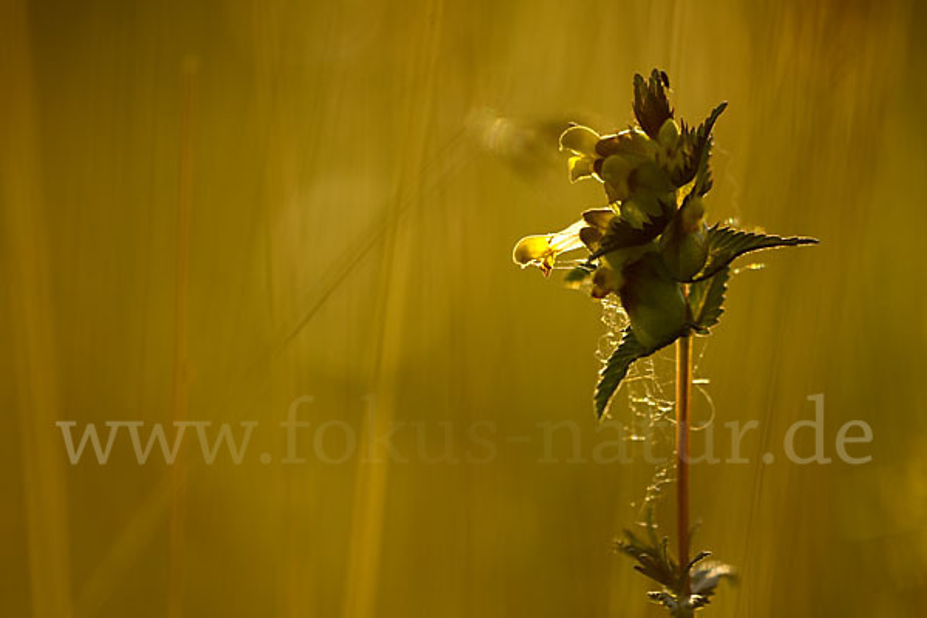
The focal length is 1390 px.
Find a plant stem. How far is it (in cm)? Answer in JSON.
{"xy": [685, 451], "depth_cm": 23.2}
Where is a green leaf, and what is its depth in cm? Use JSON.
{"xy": [740, 246], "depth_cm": 24.2}
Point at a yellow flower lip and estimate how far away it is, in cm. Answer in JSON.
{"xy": [547, 247], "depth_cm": 26.2}
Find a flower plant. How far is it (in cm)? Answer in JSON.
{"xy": [652, 283], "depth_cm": 24.4}
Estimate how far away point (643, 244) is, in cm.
24.7
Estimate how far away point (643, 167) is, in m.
0.244
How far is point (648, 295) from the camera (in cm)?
24.3
